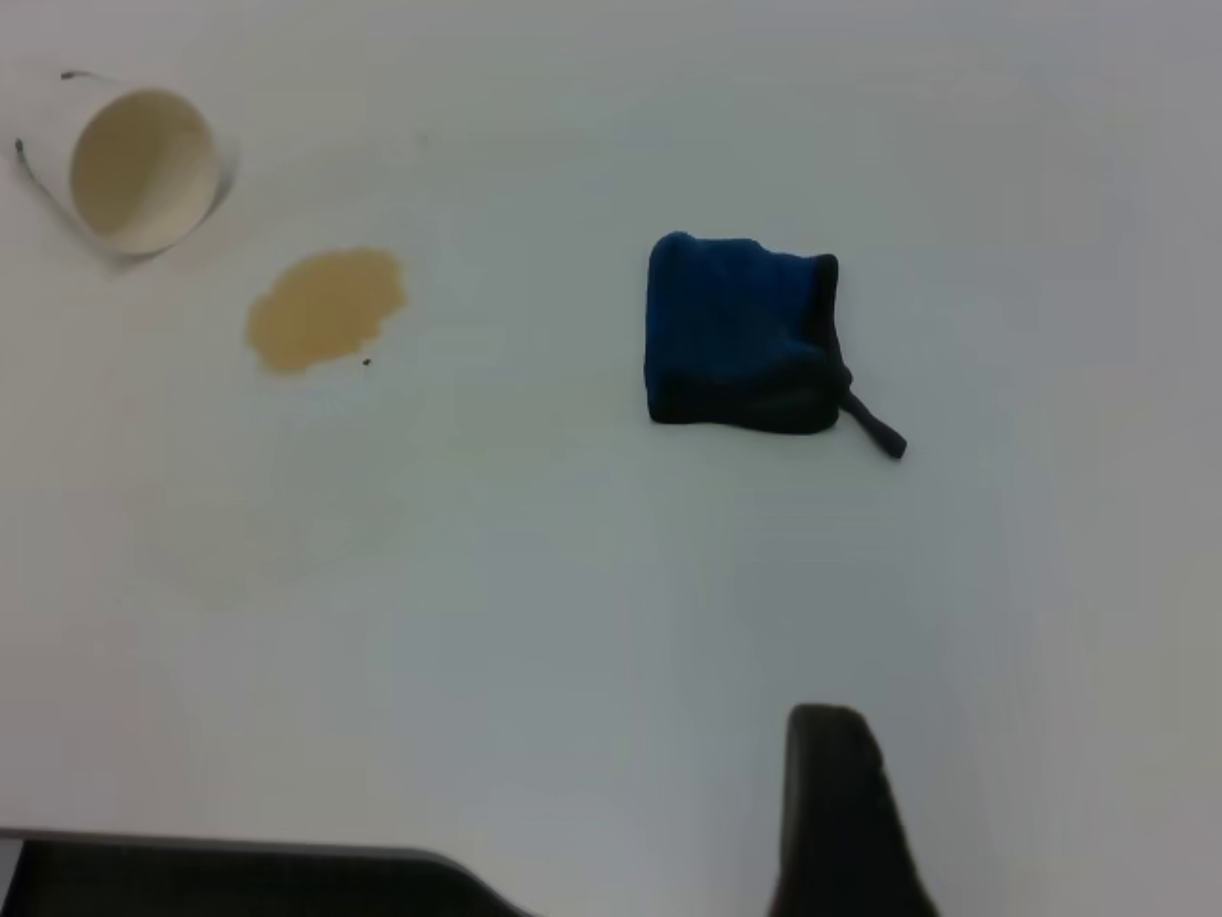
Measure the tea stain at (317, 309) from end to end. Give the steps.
Real size ≈ 8.5 cm
Endpoints: (247, 334), (399, 281)
Size in the image = √((399 − 247)² + (334 − 281)²) = 161 px
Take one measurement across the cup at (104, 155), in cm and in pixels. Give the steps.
Real size ≈ 8.1 cm
Endpoints: (88, 233), (120, 82)
Size in the image = √((120 − 88)² + (233 − 82)²) = 154 px
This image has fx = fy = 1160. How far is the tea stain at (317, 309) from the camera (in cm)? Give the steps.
Depth = focal length × real size ÷ size in the image = 1160 × 8.5 ÷ 161 = 61.2 cm
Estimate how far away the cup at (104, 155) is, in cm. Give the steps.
Depth = focal length × real size ÷ size in the image = 1160 × 8.1 ÷ 154 = 61.0 cm
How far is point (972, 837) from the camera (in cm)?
45.6
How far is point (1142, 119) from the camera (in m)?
0.664
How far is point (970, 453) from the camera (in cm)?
55.1
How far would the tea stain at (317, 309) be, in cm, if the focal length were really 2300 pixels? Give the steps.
Depth = focal length × real size ÷ size in the image = 2300 × 8.5 ÷ 161 = 121.4 cm
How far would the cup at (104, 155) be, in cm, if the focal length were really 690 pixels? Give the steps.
Depth = focal length × real size ÷ size in the image = 690 × 8.1 ÷ 154 = 36.3 cm
